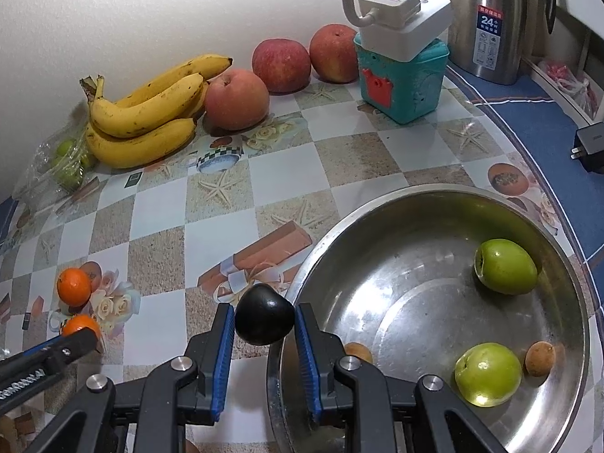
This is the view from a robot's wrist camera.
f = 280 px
| the dark plum - width | 1.1 in. |
| more distant: the white power strip or the dark plum | The white power strip. |
